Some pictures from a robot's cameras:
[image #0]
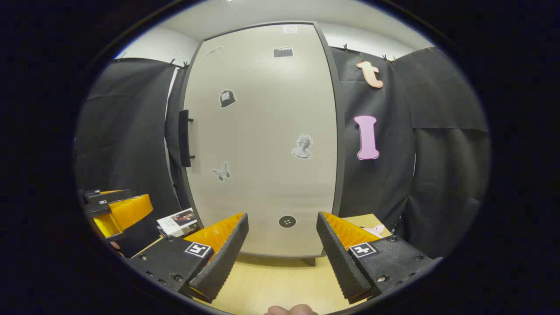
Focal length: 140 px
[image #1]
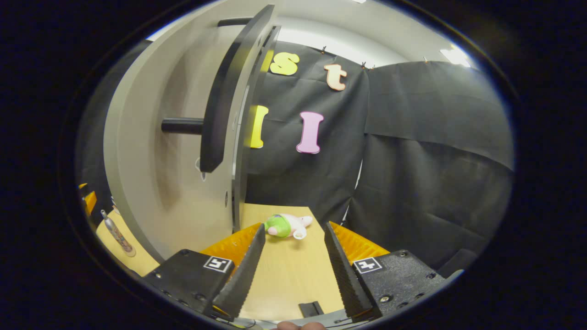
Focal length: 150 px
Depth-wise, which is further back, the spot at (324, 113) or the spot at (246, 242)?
The spot at (324, 113).
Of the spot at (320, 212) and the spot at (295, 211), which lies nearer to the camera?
The spot at (295, 211).
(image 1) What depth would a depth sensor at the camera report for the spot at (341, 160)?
1038 mm.
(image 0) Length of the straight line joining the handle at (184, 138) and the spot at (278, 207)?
290 mm.
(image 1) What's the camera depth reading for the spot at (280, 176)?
976 mm.
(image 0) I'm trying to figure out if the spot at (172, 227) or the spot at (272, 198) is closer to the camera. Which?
The spot at (272, 198).
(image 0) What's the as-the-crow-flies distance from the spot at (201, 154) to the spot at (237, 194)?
142 mm.
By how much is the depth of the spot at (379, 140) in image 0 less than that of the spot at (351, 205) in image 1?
380 mm.
